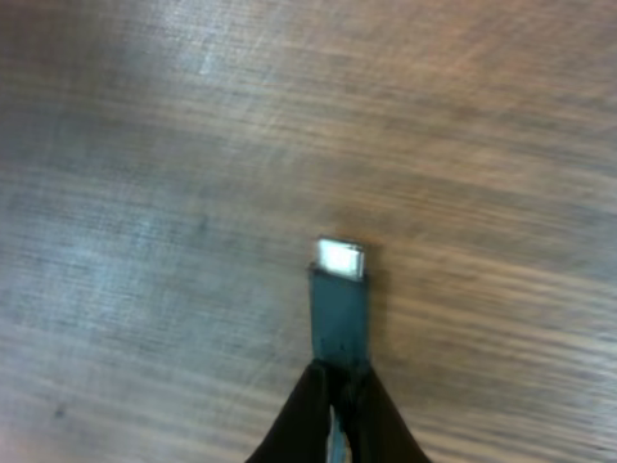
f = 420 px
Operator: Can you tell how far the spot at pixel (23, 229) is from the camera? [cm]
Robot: 10.1
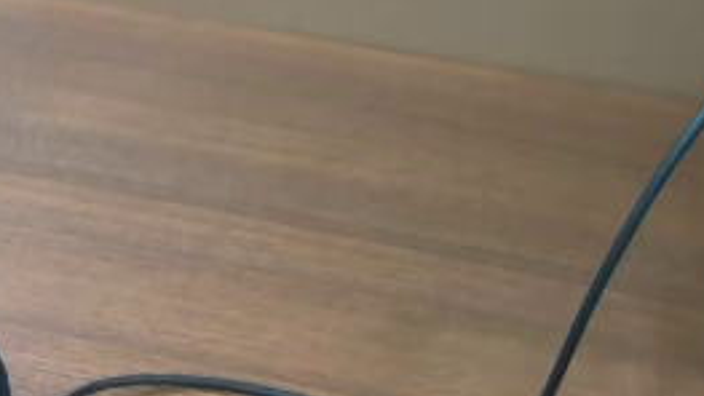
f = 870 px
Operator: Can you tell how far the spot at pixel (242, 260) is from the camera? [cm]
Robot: 41.1
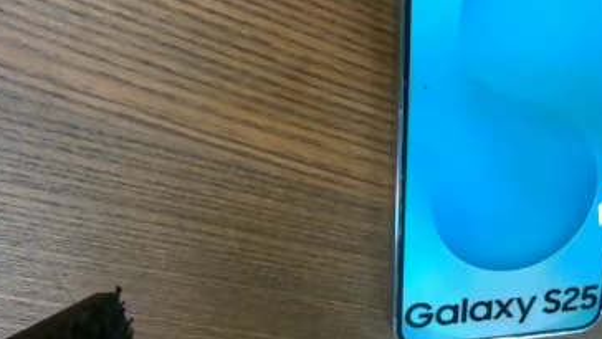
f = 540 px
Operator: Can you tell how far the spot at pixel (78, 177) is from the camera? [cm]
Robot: 14.6
